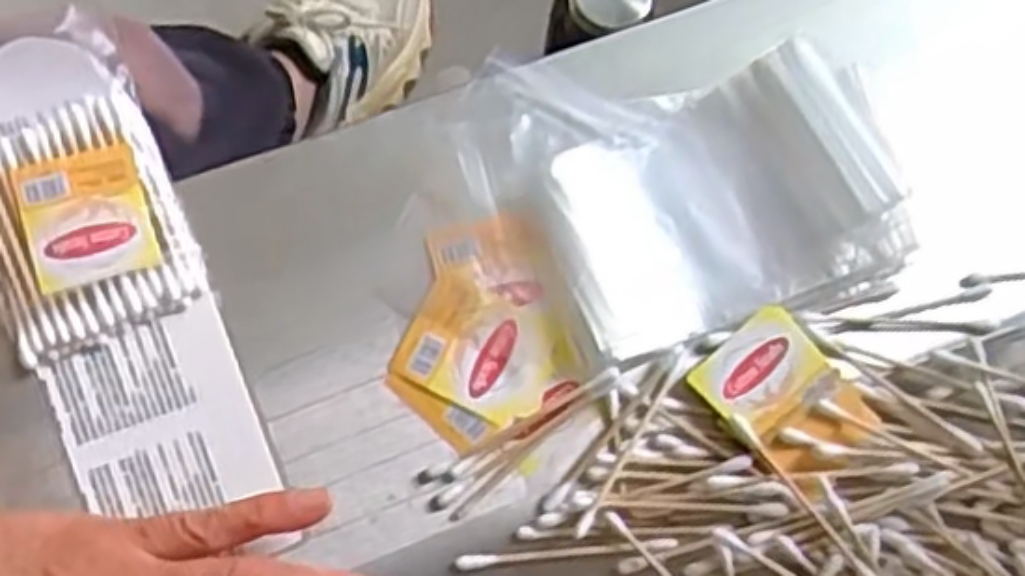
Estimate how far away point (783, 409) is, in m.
0.388
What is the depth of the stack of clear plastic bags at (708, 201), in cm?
39.7
